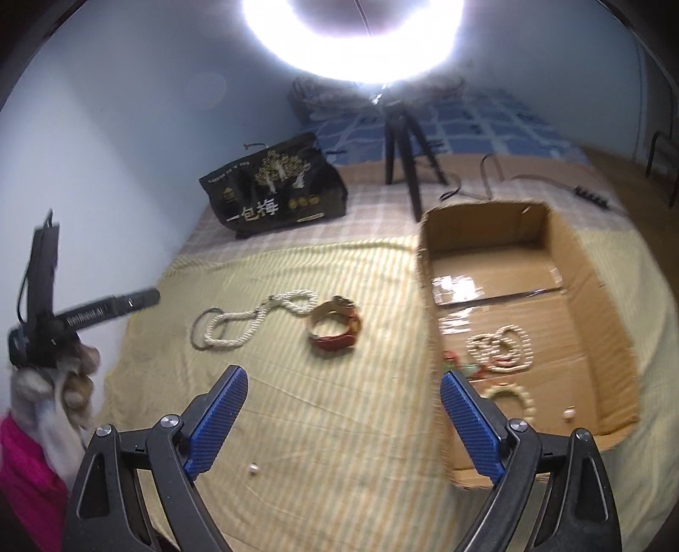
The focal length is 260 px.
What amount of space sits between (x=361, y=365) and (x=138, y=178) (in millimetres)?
610

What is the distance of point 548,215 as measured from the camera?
0.223 m

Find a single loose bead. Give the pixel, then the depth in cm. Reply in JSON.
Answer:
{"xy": [253, 469], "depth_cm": 21.1}

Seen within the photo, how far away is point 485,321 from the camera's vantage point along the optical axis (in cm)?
23.0

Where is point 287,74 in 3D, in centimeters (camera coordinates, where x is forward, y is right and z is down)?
(85.1, -24.8, -100.0)

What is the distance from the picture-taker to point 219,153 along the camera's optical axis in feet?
2.073

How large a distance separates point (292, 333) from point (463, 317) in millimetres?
191

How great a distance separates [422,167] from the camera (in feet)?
1.476

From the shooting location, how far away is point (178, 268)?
479 mm

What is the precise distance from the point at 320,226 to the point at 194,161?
0.461 meters

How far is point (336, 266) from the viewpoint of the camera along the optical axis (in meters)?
0.341

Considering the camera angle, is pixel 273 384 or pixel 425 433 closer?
pixel 425 433

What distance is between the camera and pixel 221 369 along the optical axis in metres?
0.301

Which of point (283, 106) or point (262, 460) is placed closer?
point (262, 460)

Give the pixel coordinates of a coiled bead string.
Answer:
(499,348)

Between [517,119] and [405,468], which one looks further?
[517,119]

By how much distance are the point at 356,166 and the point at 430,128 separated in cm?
32.5

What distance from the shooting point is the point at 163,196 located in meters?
0.491

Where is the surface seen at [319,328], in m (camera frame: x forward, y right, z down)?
(0.294, -0.025, 0.038)
